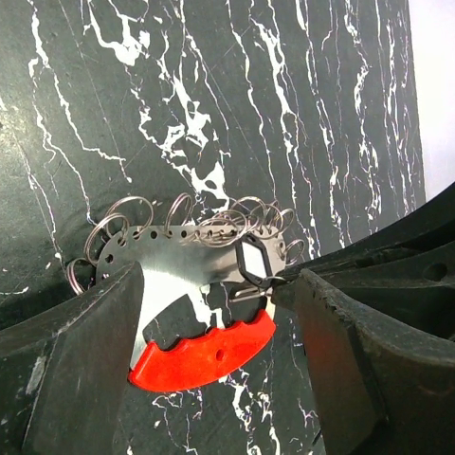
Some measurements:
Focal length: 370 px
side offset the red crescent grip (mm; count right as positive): -10
